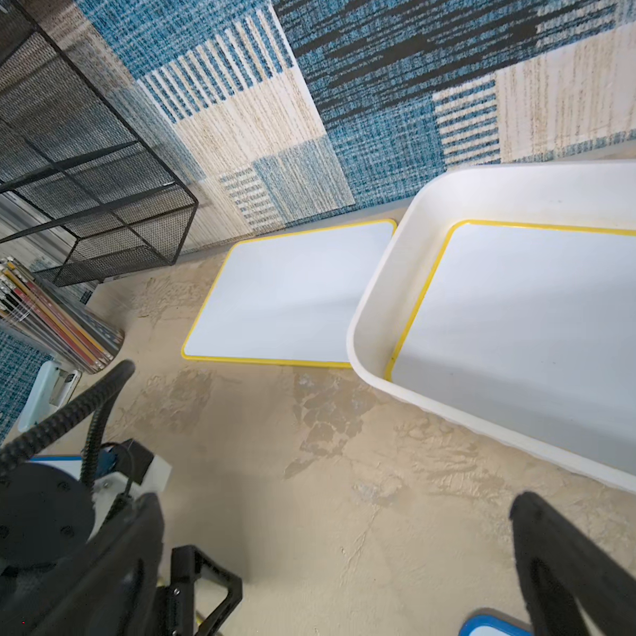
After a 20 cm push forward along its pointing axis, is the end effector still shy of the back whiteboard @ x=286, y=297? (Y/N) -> Y.
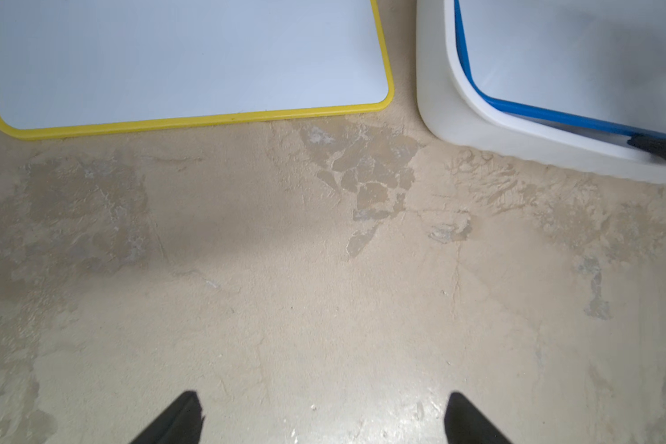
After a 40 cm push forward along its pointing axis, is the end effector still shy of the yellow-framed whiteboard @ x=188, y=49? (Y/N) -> N.
